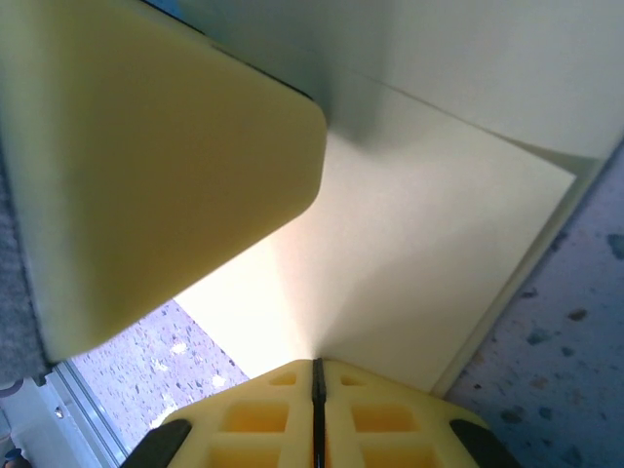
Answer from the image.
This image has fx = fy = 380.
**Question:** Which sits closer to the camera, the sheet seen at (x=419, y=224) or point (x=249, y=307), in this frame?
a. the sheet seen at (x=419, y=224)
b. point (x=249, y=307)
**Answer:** a.

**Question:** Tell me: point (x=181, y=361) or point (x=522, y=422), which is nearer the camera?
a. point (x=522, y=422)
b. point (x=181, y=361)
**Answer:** a.

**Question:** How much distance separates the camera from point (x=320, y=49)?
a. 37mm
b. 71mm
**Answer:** b.

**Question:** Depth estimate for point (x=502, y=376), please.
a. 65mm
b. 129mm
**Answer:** a.

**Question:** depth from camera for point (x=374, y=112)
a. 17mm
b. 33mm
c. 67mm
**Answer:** c.

